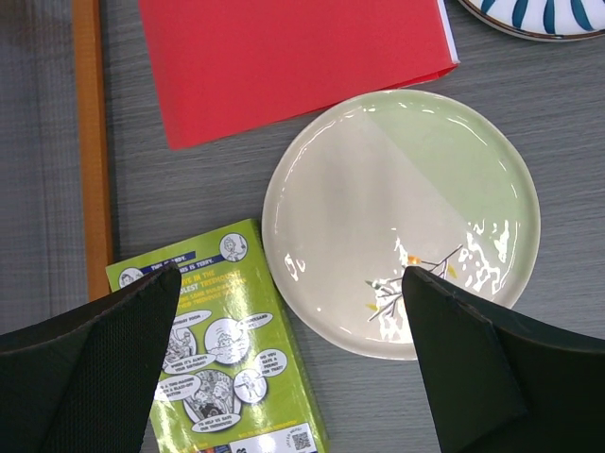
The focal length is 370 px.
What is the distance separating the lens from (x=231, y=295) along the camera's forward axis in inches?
11.55

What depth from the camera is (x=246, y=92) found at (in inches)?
12.35

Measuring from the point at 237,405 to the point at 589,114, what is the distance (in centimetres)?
35.3

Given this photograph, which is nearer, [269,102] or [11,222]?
[269,102]

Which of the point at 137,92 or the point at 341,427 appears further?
the point at 137,92

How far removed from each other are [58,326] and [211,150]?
0.25 m

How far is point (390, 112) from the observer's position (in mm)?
294

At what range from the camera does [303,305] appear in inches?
11.81

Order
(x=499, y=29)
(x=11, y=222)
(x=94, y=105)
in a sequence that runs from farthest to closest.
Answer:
(x=11, y=222) → (x=94, y=105) → (x=499, y=29)

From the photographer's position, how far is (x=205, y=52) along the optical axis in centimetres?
31.9

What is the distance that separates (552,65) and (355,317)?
24.9cm

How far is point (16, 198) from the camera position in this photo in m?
0.35

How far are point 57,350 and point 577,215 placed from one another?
0.33 meters

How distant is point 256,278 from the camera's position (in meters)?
0.29

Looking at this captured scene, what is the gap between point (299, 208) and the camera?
0.30 meters

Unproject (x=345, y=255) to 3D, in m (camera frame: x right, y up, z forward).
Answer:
(0.034, -0.021, 0.299)

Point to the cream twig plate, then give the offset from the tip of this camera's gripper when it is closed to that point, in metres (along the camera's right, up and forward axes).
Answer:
[397,209], offset (0.078, 0.034, 0.146)

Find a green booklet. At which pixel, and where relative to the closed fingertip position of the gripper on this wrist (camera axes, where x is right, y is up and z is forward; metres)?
[228, 359], offset (-0.056, -0.085, 0.143)

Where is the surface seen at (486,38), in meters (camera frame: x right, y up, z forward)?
(0.145, 0.151, 0.291)
